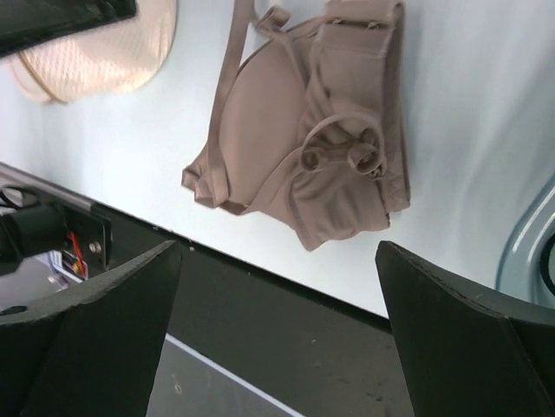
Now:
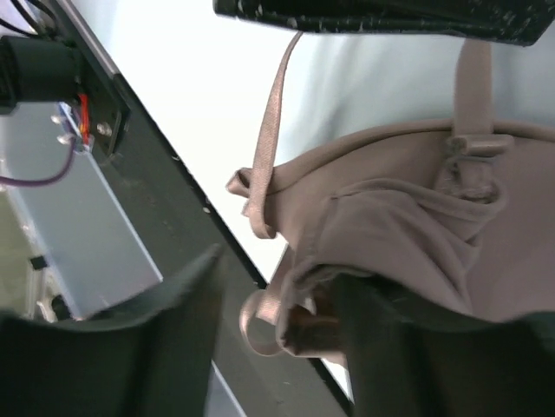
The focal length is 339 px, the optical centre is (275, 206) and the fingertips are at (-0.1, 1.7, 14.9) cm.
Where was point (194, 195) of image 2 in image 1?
[178, 244]
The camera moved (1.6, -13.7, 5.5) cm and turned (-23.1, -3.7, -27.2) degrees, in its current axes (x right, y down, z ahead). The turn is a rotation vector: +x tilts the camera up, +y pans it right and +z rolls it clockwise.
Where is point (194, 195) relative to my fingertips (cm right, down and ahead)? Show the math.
In image 1: (178, 244)
Lens distortion: small
Corrected for the turn = (178, 244) rotated by (23.1, 3.7, 27.2) degrees = (222, 63)
Parallax in y = 63 − 195 = -132 px
Pixels from centre = 63 − 206 = -143 px
Depth = (focal length × move down − pixels from centre × move ahead) / parallax = (339 × (-13.7) − (-143) × 5.5) / (-132) = (-4644.3 − (-786.5)) / (-132) = -3857.8 / (-132) = 29.2 cm
Right of the camera = (x − centre x) × depth / focal length = (194 − 275) × 29.2 / 339 = -7.0 cm
Down from the camera = (y − centre y) × depth / focal length = (195 − 206) × 29.2 / 339 = -0.9 cm
Offset = (right, down, depth) − fingertips = (-7.0, -0.9, 29.2) − (-0.1, 1.7, 14.9) = (-6.9, -2.6, 14.3) cm
Is that point where the fingertips would close? no
